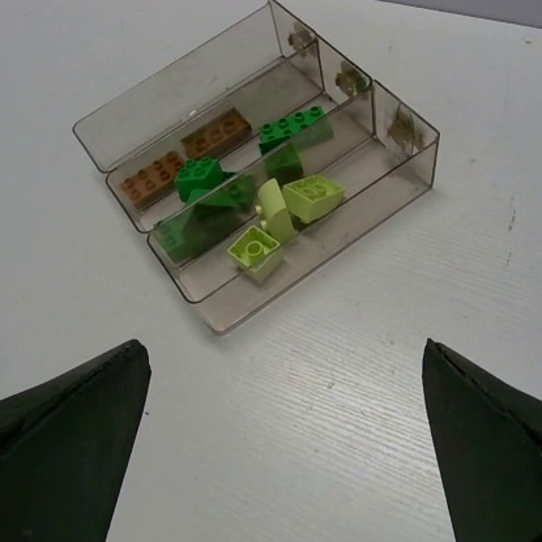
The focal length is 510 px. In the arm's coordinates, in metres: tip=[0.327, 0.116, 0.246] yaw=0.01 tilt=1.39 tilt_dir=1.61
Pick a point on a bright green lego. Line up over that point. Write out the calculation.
Bright green lego: at (312, 197)
Where the gripper would land: (348, 481)
Offset right in the image ~ -0.020 m
Offset up in the image ~ 0.218 m
Image right, in the arm's axes = (cos(yaw), sin(yaw)) = (cos(0.01), sin(0.01)) = (1.000, 0.010)
Image up, in the arm's axes = (-sin(yaw), cos(yaw)) = (-0.010, 1.000)
Move = offset right * image right + offset up * image up = -0.020 * (1.000, 0.010) + 0.218 * (-0.010, 1.000) = (-0.022, 0.218) m
Goal = tip + move = (0.327, 0.116) + (-0.022, 0.218) = (0.305, 0.334) m
Distance to move = sqrt((-0.022)**2 + 0.218**2) = 0.219 m
Lined up before moving (within 0.02 m)? 0.219 >= 0.02, so no
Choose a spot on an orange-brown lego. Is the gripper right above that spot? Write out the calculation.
Orange-brown lego: at (220, 136)
Where the gripper would land: (348, 481)
Offset right in the image ~ -0.111 m
Offset up in the image ~ 0.312 m
Image right, in the arm's axes = (cos(yaw), sin(yaw)) = (cos(0.01), sin(0.01)) = (1.000, 0.010)
Image up, in the arm's axes = (-sin(yaw), cos(yaw)) = (-0.010, 1.000)
Move = offset right * image right + offset up * image up = -0.111 * (1.000, 0.010) + 0.312 * (-0.010, 1.000) = (-0.114, 0.311) m
Goal = tip + move = (0.327, 0.116) + (-0.114, 0.311) = (0.213, 0.427) m
Distance to move = sqrt((-0.114)**2 + 0.311**2) = 0.331 m
Lined up (within 0.02 m)? 0.331 >= 0.02, so no
